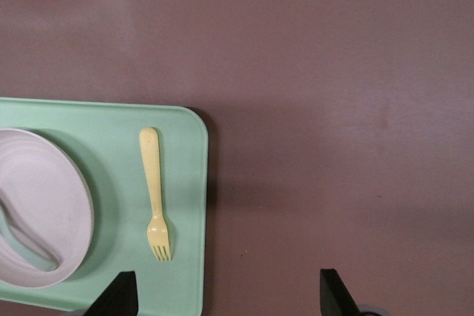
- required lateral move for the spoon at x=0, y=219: Left
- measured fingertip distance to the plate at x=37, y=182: 13.2in
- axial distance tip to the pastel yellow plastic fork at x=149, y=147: 7.7in
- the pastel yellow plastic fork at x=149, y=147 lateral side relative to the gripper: Left
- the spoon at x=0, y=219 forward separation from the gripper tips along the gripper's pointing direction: 8.5in
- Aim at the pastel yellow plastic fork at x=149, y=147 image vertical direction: Up
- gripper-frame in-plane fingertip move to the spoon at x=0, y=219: 11.6in to the left and 1.5in down
